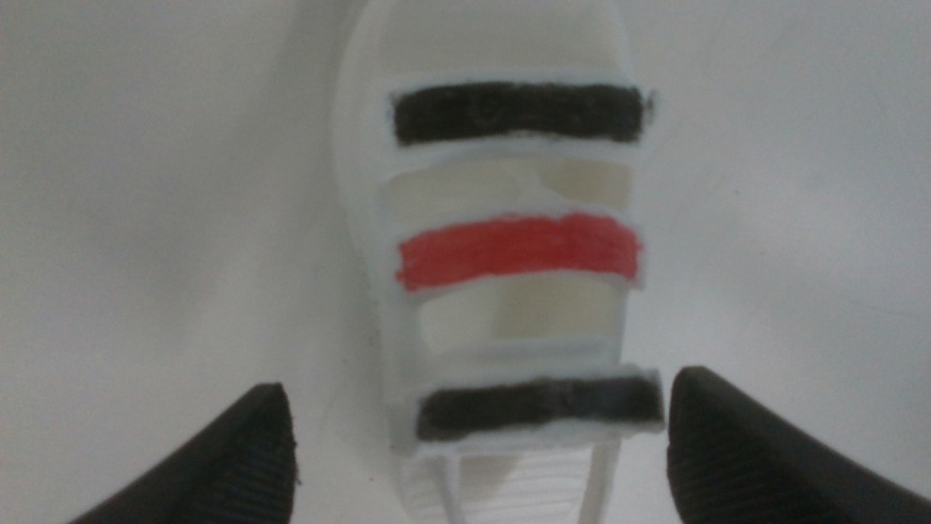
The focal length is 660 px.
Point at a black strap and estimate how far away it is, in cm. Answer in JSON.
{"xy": [517, 112], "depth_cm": 10.4}
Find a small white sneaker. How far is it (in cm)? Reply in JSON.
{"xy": [502, 219], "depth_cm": 10.3}
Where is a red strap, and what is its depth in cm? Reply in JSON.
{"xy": [517, 251], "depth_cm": 10.4}
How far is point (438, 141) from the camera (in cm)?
10.4
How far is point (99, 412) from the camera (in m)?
0.14
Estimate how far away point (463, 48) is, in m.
0.11
